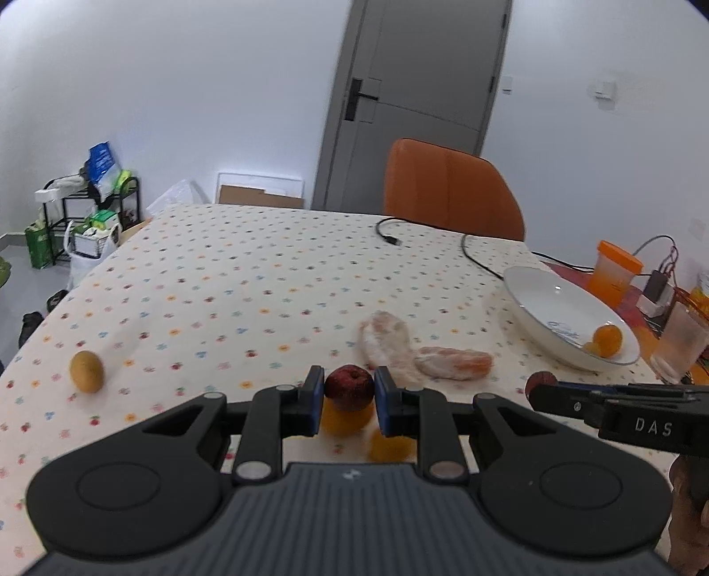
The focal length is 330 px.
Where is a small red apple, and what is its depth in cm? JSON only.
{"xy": [350, 384], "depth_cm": 13.7}
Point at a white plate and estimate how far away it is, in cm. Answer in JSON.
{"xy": [559, 314], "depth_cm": 39.1}
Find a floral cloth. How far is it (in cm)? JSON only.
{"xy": [227, 298], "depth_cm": 29.2}
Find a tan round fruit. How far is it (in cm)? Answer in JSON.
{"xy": [87, 375], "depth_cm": 15.6}
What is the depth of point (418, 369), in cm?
25.6
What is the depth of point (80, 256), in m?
1.206
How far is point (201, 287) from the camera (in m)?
0.300
